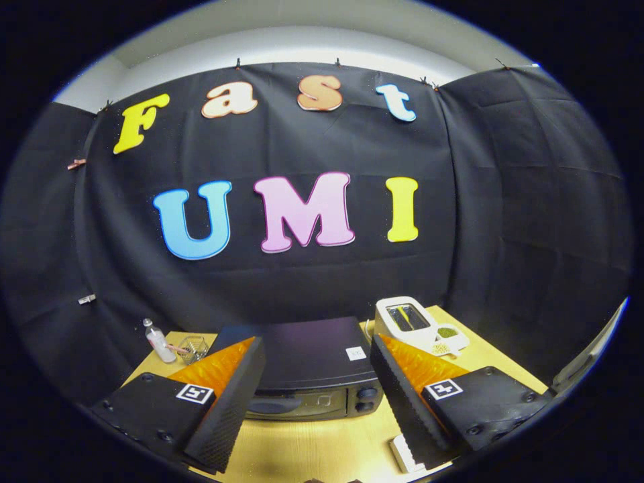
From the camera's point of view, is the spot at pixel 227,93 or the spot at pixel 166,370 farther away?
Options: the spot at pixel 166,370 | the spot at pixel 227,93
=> the spot at pixel 227,93
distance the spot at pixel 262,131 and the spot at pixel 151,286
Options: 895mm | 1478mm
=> 895mm
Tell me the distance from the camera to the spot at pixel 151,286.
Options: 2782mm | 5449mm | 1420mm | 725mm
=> 725mm
